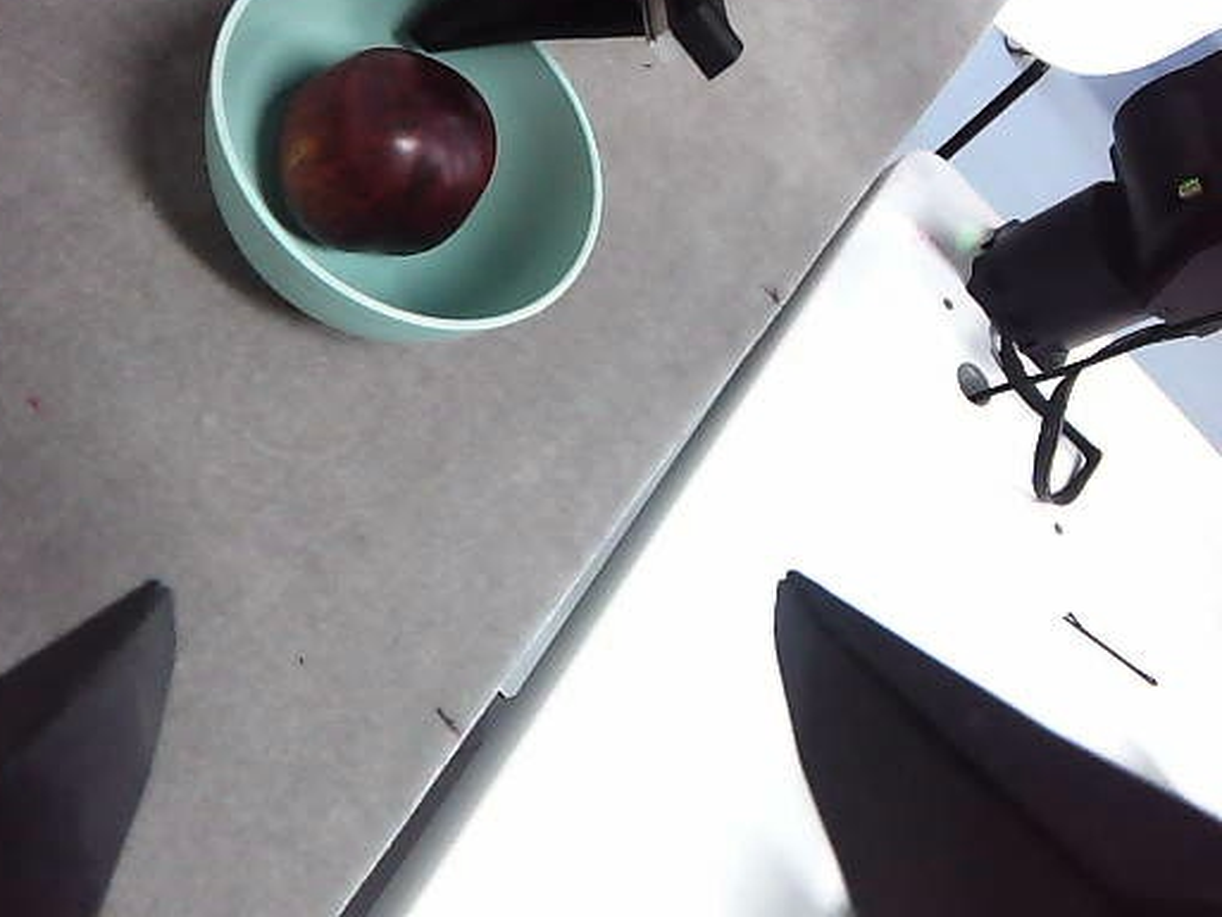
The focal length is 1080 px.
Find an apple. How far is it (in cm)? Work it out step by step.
Location: (389, 141)
Endpoints: (282, 140), (493, 160)
Span in the image = sqrt((493 - 282)^2 + (160 - 140)^2) = 212 px
Actual span ≈ 6.0 cm
Distance = focal length * actual span / span in the image = 1080 * 6.0 / 212 = 30.6 cm
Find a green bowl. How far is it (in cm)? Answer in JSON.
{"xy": [325, 5], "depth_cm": 32.7}
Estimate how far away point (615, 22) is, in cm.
31.8
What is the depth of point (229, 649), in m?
0.28
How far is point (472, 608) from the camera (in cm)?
32.0
